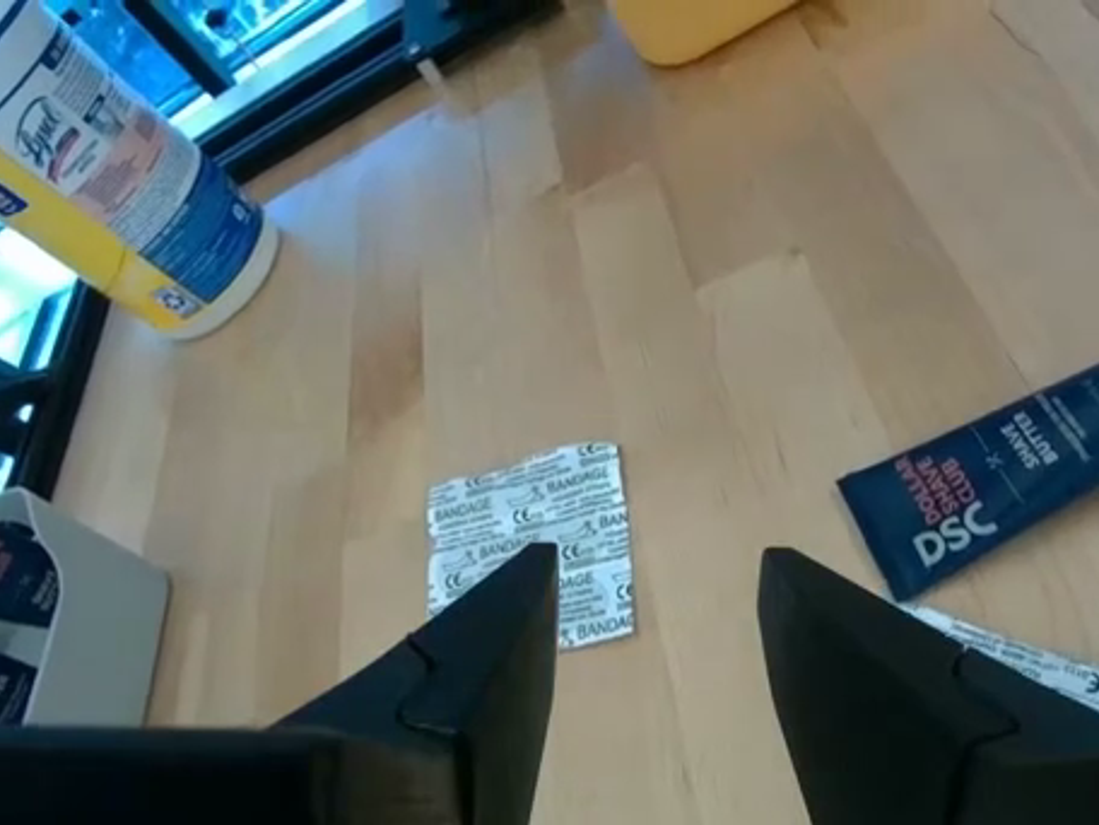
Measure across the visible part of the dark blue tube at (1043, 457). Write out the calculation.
True span ~ 3.1 cm
Endpoints: (1017, 404), (1066, 503)
Apparent span = sqrt((1066 - 1017)**2 + (503 - 404)**2) = 110 px
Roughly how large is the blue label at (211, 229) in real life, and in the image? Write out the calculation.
True span ~ 7.1 cm
Endpoints: (178, 283), (236, 189)
Apparent span = sqrt((236 - 178)**2 + (283 - 189)**2) = 110 px
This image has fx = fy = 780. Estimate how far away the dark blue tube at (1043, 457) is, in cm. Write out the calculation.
Depth = focal length * true span / apparent span = 780 * 3.1 / 110 = 22.0 cm
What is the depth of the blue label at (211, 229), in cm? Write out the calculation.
Depth = focal length * true span / apparent span = 780 * 7.1 / 110 = 50.3 cm
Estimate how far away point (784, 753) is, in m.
0.23
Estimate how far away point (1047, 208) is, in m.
0.28
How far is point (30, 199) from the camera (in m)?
0.41
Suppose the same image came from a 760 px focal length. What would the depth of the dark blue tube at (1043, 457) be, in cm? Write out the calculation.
Depth = focal length * true span / apparent span = 760 * 3.1 / 110 = 21.4 cm
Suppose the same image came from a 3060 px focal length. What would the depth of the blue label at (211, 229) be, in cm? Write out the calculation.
Depth = focal length * true span / apparent span = 3060 * 7.1 / 110 = 197.5 cm
